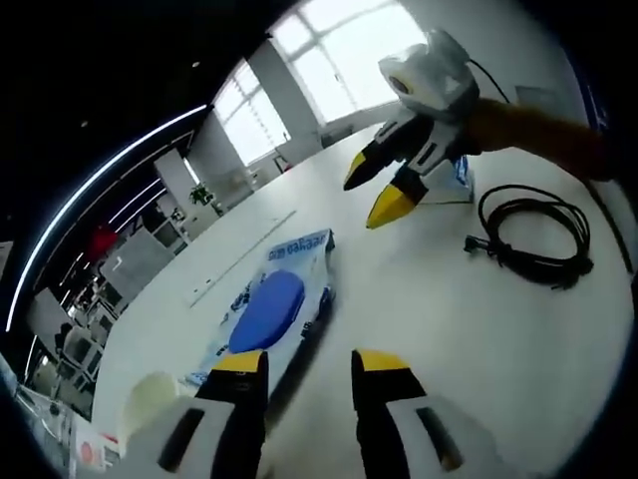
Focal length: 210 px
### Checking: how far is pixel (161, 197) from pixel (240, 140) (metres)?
2.90 m

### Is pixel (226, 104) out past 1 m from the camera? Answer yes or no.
yes

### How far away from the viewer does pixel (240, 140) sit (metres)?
3.75 m

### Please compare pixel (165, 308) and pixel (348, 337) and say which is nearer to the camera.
pixel (348, 337)

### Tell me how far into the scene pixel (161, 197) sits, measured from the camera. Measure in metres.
4.53 m

